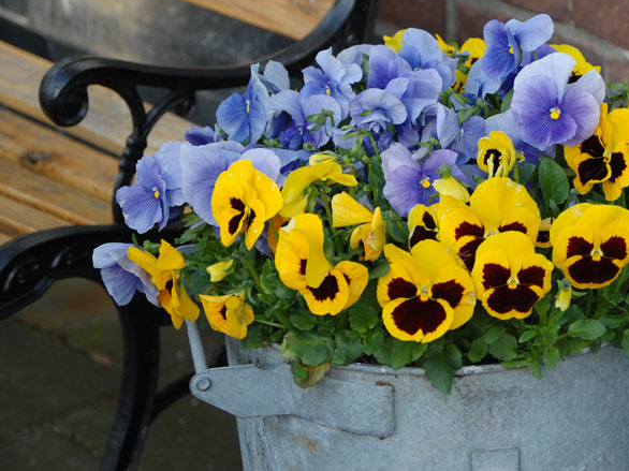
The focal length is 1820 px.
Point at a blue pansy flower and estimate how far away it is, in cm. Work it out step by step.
Position in the image: (556, 102)
Edge pixels: (513, 84), (598, 121)
Span in pixels = √((598 - 513)² + (121 - 84)²) = 93 px
True span ≈ 6.0 cm
Distance = focal length · true span / span in pixels = 1820 · 6.0 / 93 = 117.4 cm
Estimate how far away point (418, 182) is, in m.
1.20
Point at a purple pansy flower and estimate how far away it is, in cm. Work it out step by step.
Position in the image: (216, 164)
Edge pixels: (181, 182), (274, 152)
Span in pixels = √((274 - 181)² + (182 - 152)²) = 98 px
True span ≈ 6.4 cm
Distance = focal length · true span / span in pixels = 1820 · 6.4 / 98 = 118.9 cm
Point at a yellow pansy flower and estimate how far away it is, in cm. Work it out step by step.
Position in the image: (488, 217)
Edge pixels: (439, 237), (531, 197)
Span in pixels = √((531 - 439)² + (237 - 197)²) = 100 px
True span ≈ 6.3 cm
Distance = focal length · true span / span in pixels = 1820 · 6.3 / 100 = 114.7 cm
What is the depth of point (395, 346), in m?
1.16
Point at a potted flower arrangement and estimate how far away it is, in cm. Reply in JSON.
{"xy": [443, 203], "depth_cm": 114.9}
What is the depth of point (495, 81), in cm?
125.7
